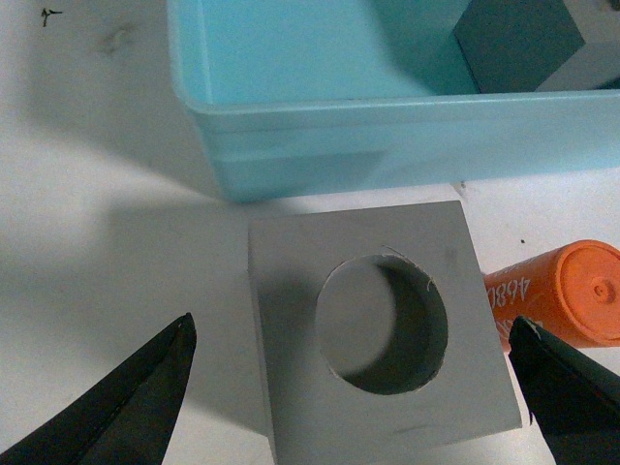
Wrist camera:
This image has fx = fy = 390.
Which way across the photo must the blue box located at 387,116 be dragged so that it reaches the orange cylinder located at 567,305? Answer right or left. Answer: right
In the image, is the blue box located at 387,116 down or up with respect to the orange cylinder located at 567,305? Answer: up
Is 4 centimetres of forward travel too little to carry the fingertips to the point where they line up with the blue box located at 387,116? Yes or no? Answer: yes
Would the fingertips stop short of the orange cylinder located at 567,305 with the gripper advancing 7 centimetres? Yes or no? Answer: no
